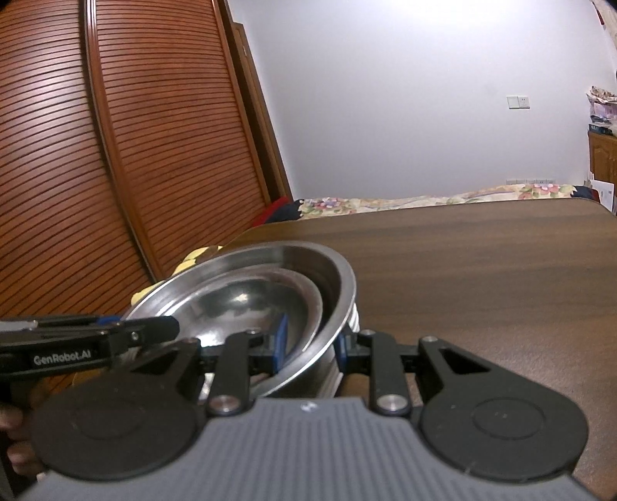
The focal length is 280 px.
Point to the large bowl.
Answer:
[336, 308]

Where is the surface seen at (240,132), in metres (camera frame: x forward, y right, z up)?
(1.238, -0.325, 0.580)

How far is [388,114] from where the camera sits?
5.986 ft

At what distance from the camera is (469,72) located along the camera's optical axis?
1410mm

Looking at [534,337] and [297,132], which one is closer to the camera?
[534,337]

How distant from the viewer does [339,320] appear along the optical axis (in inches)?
4.84

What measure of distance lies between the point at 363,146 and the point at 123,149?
1.693m

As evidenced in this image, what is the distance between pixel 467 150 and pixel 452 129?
0.181 m

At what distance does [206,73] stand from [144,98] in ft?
1.193

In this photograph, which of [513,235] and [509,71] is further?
[509,71]

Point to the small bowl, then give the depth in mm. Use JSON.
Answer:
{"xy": [247, 304], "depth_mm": 218}

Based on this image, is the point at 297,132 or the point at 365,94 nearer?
the point at 365,94

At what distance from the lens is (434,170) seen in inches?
73.55

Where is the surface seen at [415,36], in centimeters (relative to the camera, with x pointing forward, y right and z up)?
(144.4, 73.2, 151.1)

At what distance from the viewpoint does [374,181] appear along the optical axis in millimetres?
2111

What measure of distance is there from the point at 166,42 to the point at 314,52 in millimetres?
1350

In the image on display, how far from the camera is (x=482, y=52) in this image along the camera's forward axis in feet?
4.233

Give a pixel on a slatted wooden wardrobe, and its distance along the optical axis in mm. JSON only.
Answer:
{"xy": [96, 154], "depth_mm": 679}

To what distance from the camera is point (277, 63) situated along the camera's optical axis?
77.09 inches

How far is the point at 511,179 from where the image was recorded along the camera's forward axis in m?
1.615
